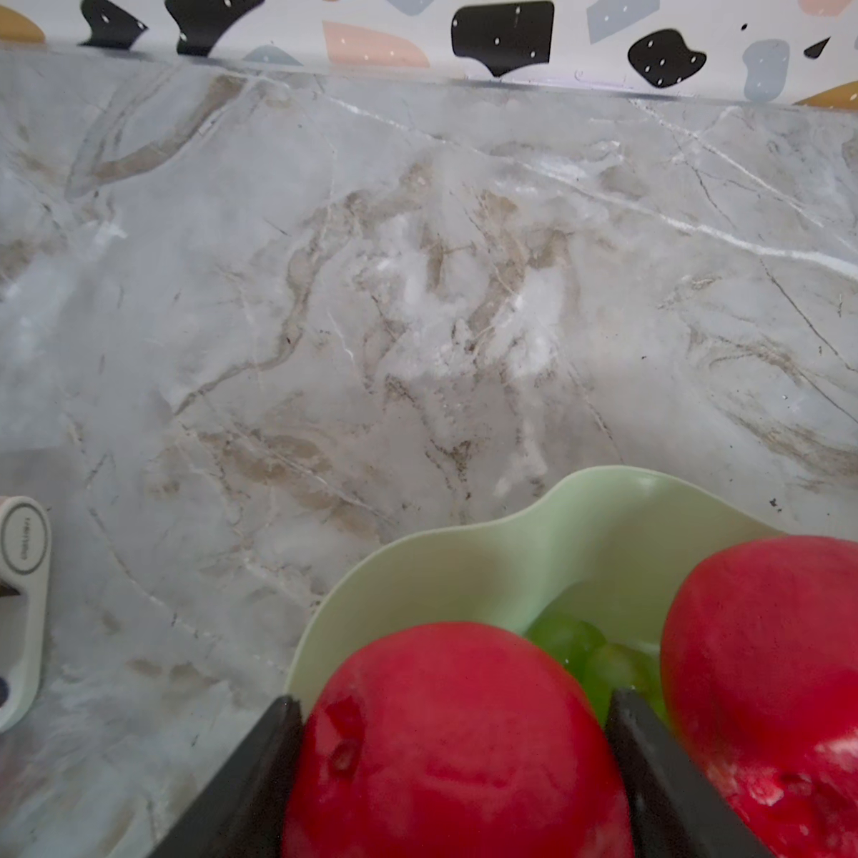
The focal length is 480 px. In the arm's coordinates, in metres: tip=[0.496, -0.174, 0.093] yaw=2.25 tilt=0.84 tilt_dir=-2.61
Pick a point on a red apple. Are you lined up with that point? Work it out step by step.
Red apple: at (457, 748)
Going straight down, the gripper lands at: (451, 718)
Error right in the image ≈ -0.004 m
Error up in the image ≈ 0.001 m
Image right, in the arm's axes = (cos(yaw), sin(yaw)) = (cos(2.25), sin(2.25)) = (-0.628, 0.778)
Image up, in the arm's axes = (-sin(yaw), cos(yaw)) = (-0.778, -0.628)
Move = error right × image right + error up × image up = -0.004 × (-0.628, 0.778) + 0.001 × (-0.778, -0.628) = (0.002, -0.004) m
New position = tip + move = (0.496, -0.174) + (0.002, -0.004) = (0.498, -0.178) m
Length of the move = √(0.002² + (-0.004)²) = 0.004 m
Lined up (within 0.02 m)? 0.004 < 0.02, so yes
